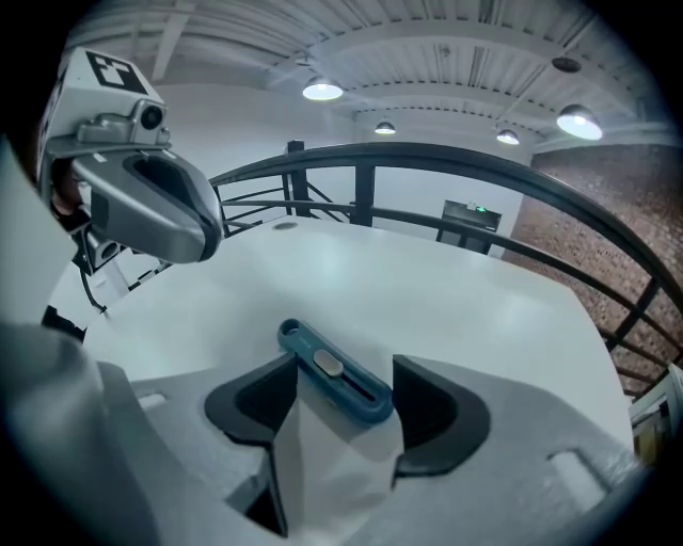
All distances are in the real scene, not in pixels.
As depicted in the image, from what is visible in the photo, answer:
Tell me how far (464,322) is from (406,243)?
0.603 ft

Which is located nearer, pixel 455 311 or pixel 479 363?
pixel 479 363

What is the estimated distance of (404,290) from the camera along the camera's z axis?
19.1 cm

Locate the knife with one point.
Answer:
[334,374]

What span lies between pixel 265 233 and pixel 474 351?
0.429 meters

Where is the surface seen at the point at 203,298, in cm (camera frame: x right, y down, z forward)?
(-19.4, 3.4, 18.1)

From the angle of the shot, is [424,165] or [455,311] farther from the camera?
[424,165]

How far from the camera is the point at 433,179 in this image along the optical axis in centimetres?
401.9

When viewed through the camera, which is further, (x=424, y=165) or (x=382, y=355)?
(x=424, y=165)

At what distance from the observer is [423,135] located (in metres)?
3.458

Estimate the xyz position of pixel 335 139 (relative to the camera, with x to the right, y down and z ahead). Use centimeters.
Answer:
(-22.2, -389.3, 386.5)

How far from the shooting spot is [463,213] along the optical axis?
4354mm

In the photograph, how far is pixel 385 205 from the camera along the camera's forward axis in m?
5.115

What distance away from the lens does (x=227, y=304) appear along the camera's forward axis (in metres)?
0.174

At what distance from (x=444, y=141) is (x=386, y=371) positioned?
221.37 inches

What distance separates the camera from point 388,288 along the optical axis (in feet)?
0.637

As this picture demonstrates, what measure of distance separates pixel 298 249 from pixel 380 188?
18.196 ft

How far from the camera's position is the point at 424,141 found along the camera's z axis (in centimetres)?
353.7
